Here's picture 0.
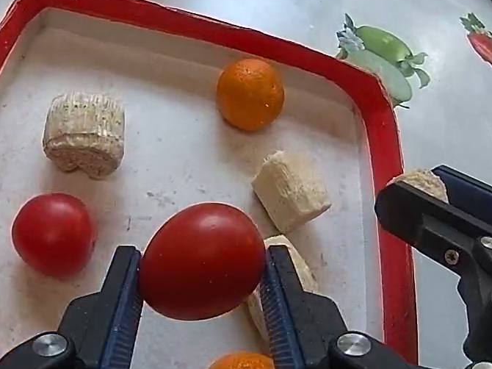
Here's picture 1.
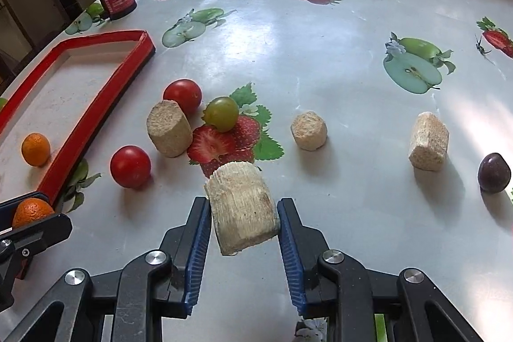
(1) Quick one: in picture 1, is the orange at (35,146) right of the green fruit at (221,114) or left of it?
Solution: left
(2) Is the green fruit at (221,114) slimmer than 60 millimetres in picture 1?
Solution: yep
